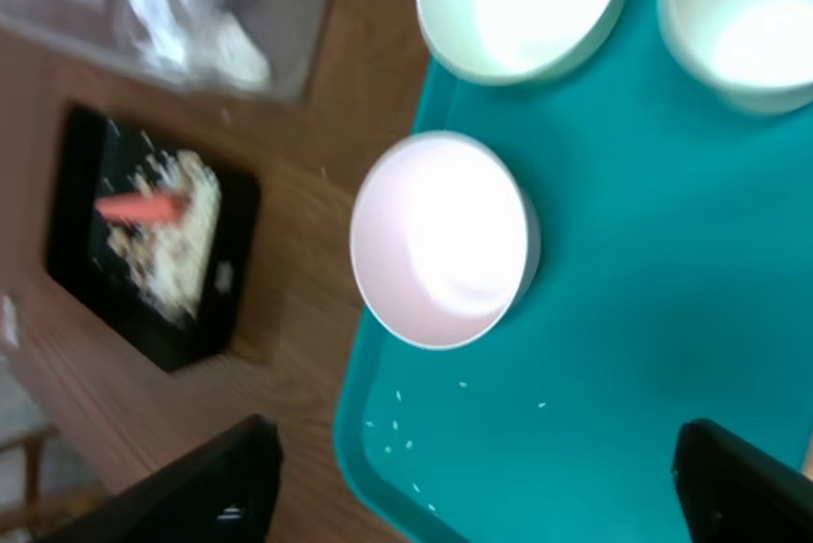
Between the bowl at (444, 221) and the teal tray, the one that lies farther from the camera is the bowl.
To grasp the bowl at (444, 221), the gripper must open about 11.4cm.
